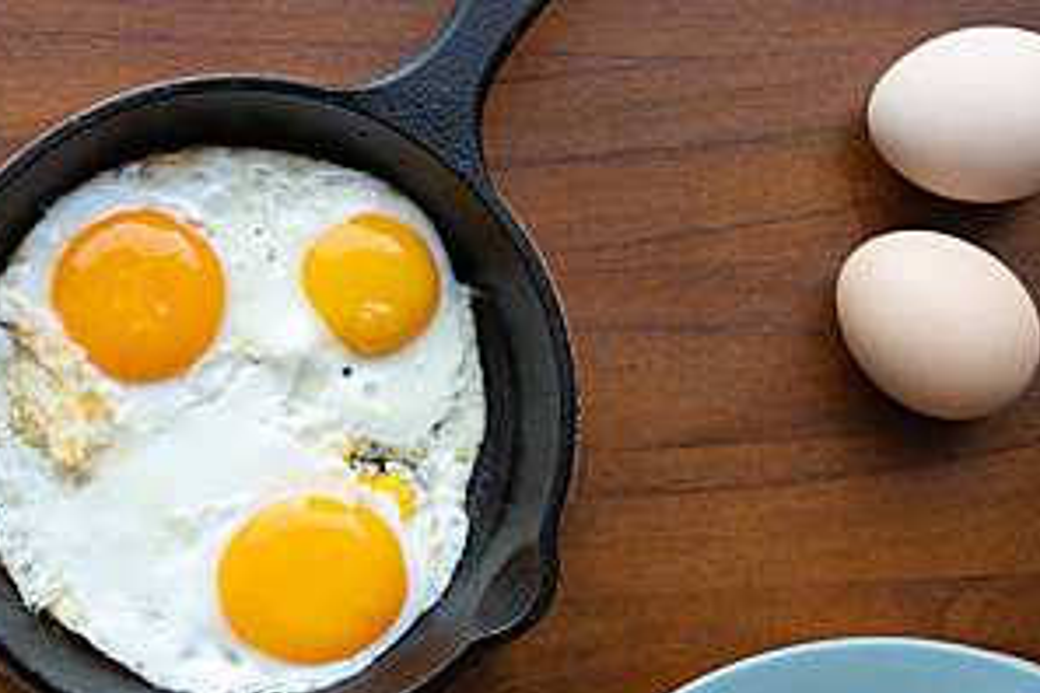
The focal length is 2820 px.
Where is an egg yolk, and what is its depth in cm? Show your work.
Location: (313, 579)
Endpoints: (222, 593), (404, 568)
Span in the image = sqrt((404 - 222)**2 + (593 - 568)**2) = 184 px
True span ~ 4.5 cm
Depth = focal length * true span / span in the image = 2820 * 4.5 / 184 = 69.0 cm
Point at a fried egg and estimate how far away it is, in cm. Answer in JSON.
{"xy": [225, 421], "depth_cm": 68.8}
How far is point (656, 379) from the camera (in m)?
0.707
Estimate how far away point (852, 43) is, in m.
0.708
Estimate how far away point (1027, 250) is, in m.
0.711
